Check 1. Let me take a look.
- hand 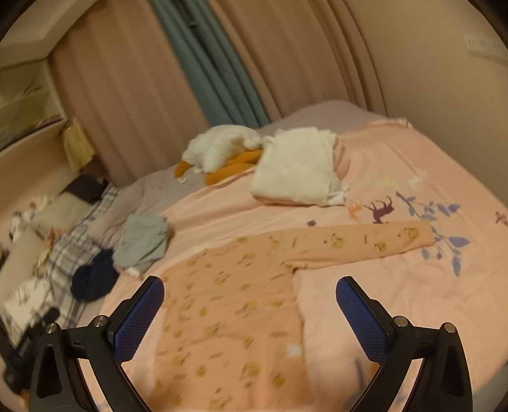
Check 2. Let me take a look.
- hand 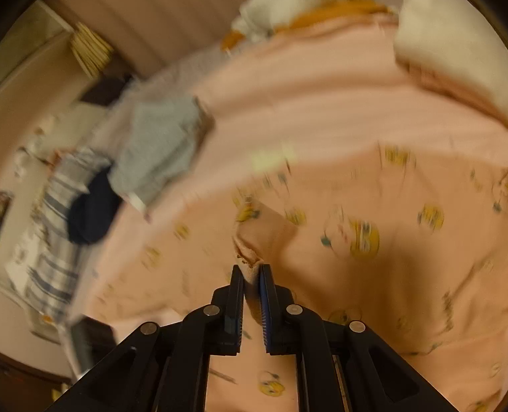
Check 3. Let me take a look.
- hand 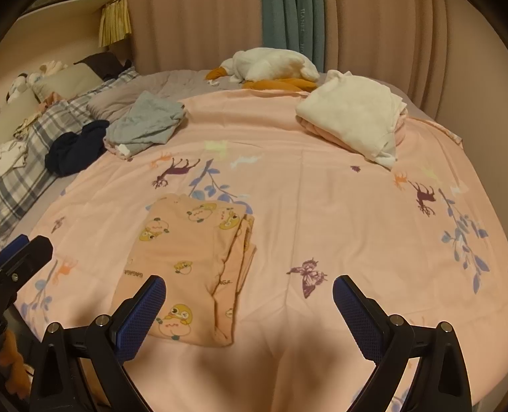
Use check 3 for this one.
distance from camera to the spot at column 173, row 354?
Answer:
Its depth is about 0.183m.
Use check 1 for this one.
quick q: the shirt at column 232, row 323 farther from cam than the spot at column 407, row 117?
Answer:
no
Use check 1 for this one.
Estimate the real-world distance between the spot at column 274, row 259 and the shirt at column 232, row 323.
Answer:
The distance is about 0.196m.
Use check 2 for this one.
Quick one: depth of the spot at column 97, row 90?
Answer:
I'd estimate 0.924m.
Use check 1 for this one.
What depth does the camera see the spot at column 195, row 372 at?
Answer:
0.313m or so.
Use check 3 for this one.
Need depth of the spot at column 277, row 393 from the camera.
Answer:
The camera is 0.150m from the spot at column 277, row 393.
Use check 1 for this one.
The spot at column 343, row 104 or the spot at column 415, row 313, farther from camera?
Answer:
It would be the spot at column 343, row 104.
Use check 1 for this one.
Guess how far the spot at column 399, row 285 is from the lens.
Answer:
I'd say 0.309m.
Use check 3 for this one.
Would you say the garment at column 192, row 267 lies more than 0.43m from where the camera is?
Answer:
no
